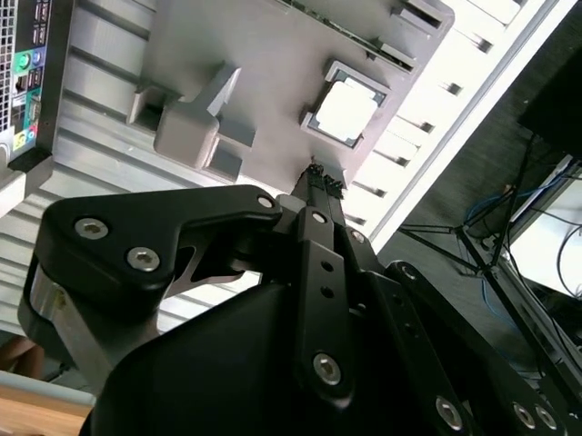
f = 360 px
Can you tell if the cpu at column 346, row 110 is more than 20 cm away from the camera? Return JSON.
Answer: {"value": true}
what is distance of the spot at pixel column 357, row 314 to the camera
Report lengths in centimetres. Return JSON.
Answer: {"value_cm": 9.2}
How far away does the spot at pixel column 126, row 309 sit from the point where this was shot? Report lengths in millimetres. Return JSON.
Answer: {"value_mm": 70}
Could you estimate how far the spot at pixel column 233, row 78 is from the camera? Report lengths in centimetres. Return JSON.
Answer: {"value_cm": 30.4}
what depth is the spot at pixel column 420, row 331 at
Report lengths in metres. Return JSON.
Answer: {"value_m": 0.085}
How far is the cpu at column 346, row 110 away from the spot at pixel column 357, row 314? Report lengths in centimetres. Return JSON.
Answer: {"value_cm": 24.9}
